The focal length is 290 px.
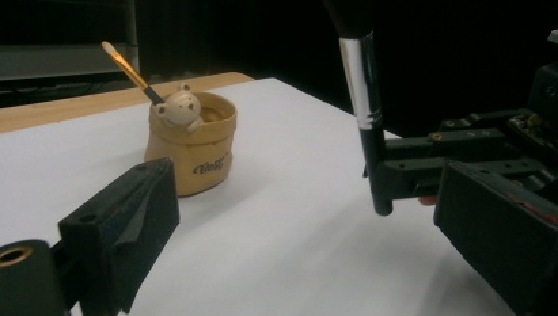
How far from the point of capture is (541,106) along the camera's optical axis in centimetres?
16.7

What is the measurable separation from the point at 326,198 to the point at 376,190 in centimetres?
15.8

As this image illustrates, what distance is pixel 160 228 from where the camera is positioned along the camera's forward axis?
82mm

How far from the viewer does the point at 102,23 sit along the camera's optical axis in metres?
1.421

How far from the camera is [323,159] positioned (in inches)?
15.18

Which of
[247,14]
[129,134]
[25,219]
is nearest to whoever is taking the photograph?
[25,219]

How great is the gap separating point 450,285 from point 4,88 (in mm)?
2161

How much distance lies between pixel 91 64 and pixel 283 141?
150.4 centimetres

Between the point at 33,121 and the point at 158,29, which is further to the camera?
the point at 158,29

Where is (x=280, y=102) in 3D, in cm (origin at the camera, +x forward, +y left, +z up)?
(51.2, -0.2, 9.7)

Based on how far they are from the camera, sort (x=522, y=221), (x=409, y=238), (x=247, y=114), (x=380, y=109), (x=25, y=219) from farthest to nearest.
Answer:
(x=247, y=114) > (x=409, y=238) > (x=25, y=219) > (x=380, y=109) > (x=522, y=221)

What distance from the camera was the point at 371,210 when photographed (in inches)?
12.60

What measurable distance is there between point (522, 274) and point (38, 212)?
29.9 centimetres

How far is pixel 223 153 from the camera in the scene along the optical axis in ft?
0.915

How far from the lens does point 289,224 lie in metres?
0.279

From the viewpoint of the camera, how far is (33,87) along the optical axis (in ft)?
5.414

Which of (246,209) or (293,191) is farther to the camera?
(293,191)

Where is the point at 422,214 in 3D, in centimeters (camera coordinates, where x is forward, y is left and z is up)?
(33.1, -16.2, -6.4)

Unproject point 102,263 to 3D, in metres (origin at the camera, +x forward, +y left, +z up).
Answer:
(0.060, 0.037, -0.022)

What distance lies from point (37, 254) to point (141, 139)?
312mm

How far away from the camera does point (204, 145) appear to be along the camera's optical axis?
255mm

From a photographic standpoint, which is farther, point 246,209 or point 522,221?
point 246,209

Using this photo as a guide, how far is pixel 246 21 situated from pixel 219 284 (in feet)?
4.160
